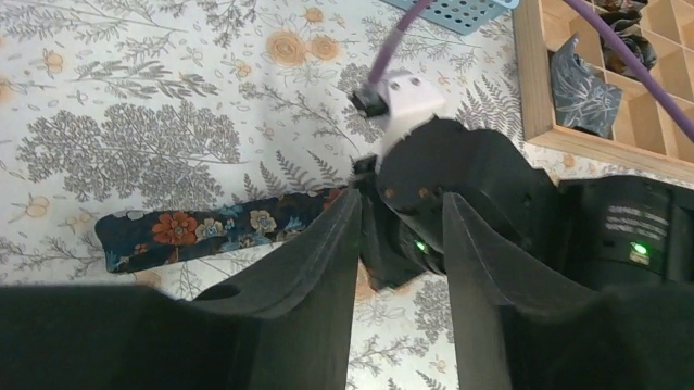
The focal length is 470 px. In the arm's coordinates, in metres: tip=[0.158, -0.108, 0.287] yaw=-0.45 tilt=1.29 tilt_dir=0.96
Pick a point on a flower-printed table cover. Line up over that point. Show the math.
Flower-printed table cover: pixel (160, 57)
Where the gripper would land: (243, 280)
Error right in the picture: about -0.095 m
Error up in the picture: about 0.184 m
Picture right, in the arm's axes = (cos(yaw), sin(yaw)) = (cos(-0.45), sin(-0.45)) = (0.900, -0.435)
Picture up, in the arm's axes = (-sin(yaw), cos(yaw)) = (0.435, 0.900)
Move = error right * picture right + error up * picture up = -0.095 * (0.900, -0.435) + 0.184 * (0.435, 0.900) = (-0.005, 0.207) m
Goal = tip + move = (0.158, -0.108) + (-0.005, 0.207) = (0.153, 0.099) m
Distance to move = sqrt((-0.005)^2 + 0.207^2) = 0.207 m
Lined up to begin with (within 0.02 m)? 0.207 >= 0.02, so no
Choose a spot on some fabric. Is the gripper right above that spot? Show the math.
Fabric: pixel (148, 239)
Where the gripper would land: (243, 280)
Error right in the picture: about -0.074 m
Error up in the picture: about 0.018 m
Picture right, in the arm's axes = (cos(yaw), sin(yaw)) = (cos(-0.45), sin(-0.45)) = (0.900, -0.435)
Picture up, in the arm's axes = (-sin(yaw), cos(yaw)) = (0.435, 0.900)
Move = error right * picture right + error up * picture up = -0.074 * (0.900, -0.435) + 0.018 * (0.435, 0.900) = (-0.059, 0.048) m
Goal = tip + move = (0.158, -0.108) + (-0.059, 0.048) = (0.099, -0.060) m
Distance to move = sqrt((-0.059)^2 + 0.048^2) = 0.076 m
Lined up (within 0.02 m)? 0.076 >= 0.02, so no
